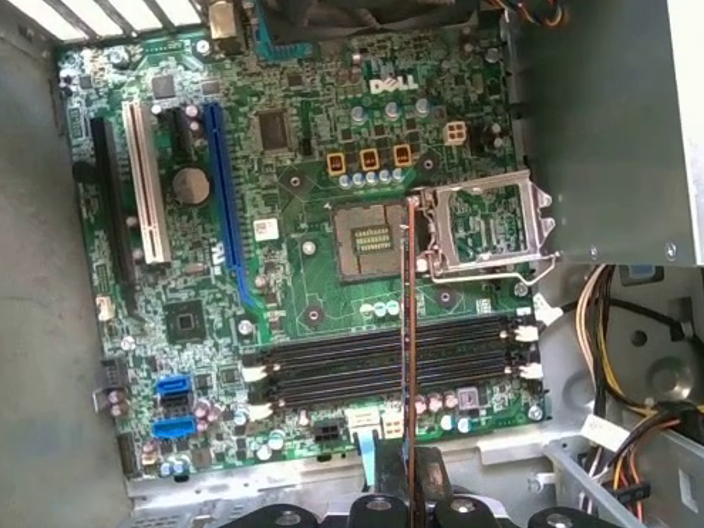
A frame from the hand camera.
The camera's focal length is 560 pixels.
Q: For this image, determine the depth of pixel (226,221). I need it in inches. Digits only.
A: 12.1
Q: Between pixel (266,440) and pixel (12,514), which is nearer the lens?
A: pixel (12,514)
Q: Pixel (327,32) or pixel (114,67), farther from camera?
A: pixel (114,67)
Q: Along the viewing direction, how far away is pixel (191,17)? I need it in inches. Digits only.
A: 11.9
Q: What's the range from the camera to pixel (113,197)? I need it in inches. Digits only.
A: 12.1
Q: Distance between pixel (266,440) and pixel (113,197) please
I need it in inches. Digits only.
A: 6.2
